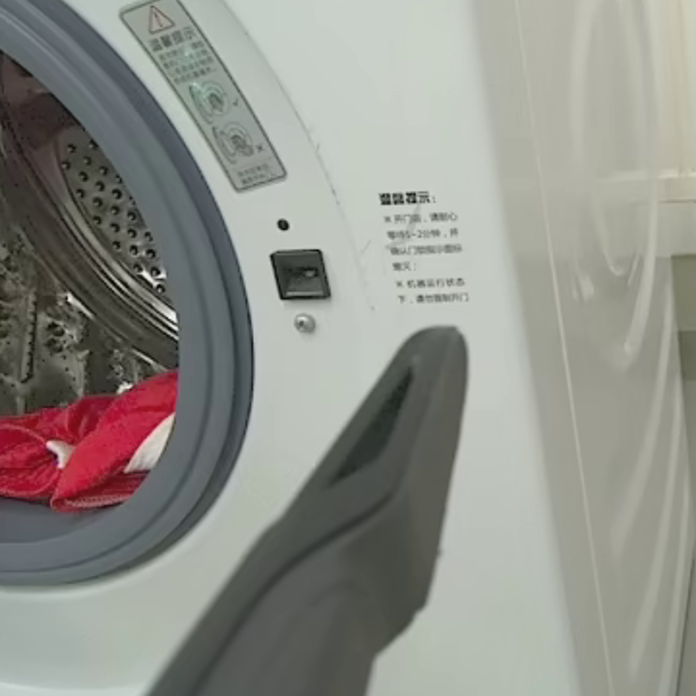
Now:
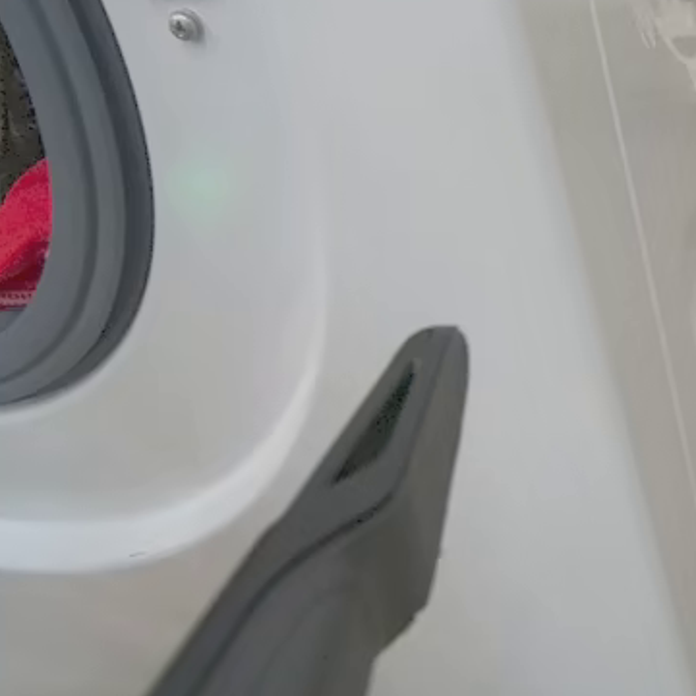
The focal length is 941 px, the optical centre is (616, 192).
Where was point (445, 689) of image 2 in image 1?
out of view
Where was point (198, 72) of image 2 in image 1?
[305, 350]
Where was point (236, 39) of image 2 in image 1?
[339, 334]
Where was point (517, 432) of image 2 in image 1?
[485, 607]
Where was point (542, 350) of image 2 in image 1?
[511, 547]
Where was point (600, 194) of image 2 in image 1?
[556, 443]
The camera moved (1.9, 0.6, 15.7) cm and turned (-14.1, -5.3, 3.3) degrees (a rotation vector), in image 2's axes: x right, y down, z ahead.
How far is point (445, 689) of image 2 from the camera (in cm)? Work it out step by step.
Match in image 1: out of view, so can't triangulate
Estimated depth ~ 36.1 cm
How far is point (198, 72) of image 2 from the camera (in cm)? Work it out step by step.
Match in image 1: (305, 350)
Lens distortion: small
Without the rotation = (305, 350) rotated by (14.1, 5.3, -3.3) degrees = (405, 130)
Disparity in x = 405 - 198 = 207 px
Pixels from centre = 405 - 616 = -211 px
Depth = (focal length * move right - pixels from centre * move ahead) / disparity = (941 * 1.9 - (-211) * 15.7) / 207 = (1787.9 - (-3312.7)) / 207 = 5100.6 / 207 = 24.6 cm
